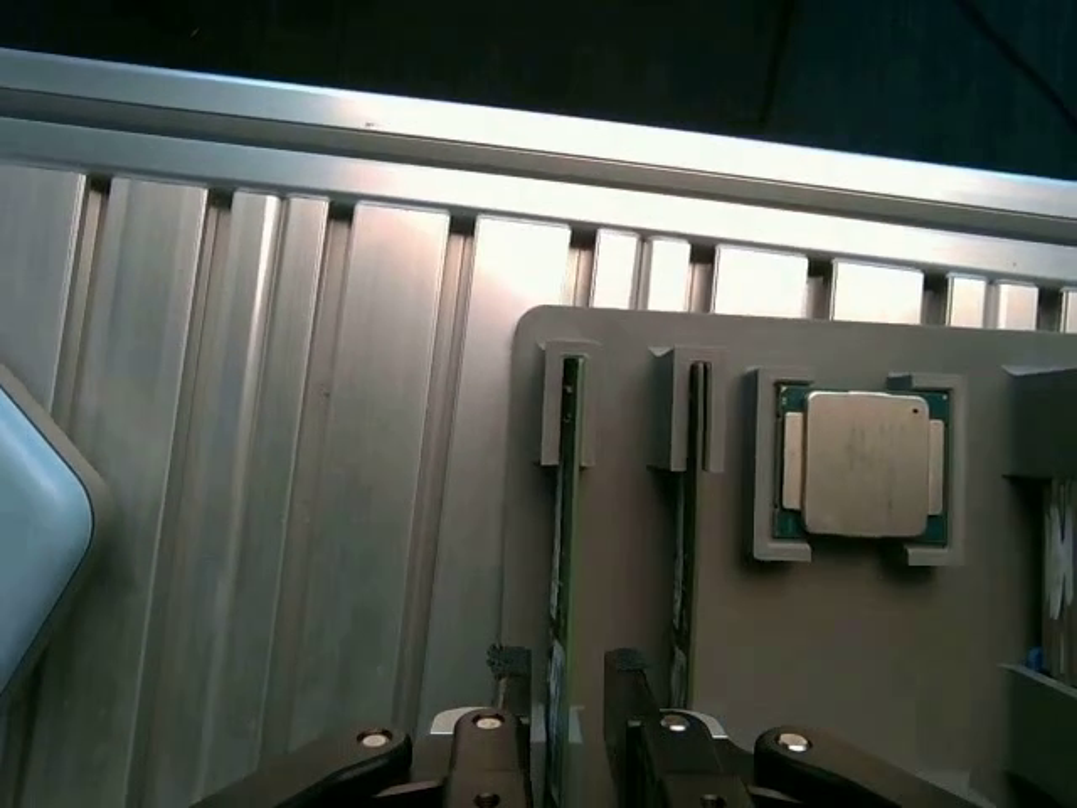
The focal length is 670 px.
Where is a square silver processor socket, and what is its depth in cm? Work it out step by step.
Location: (865, 438)
Edge pixels: (866, 393), (866, 536)
Size in pixels = 536 - 393 = 143 px
True size: about 4.2 cm
Depth = focal length * true size / size in pixels = 670 * 4.2 / 143 = 19.7 cm
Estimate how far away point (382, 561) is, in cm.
21.2
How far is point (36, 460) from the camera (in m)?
0.173
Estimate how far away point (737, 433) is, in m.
0.206
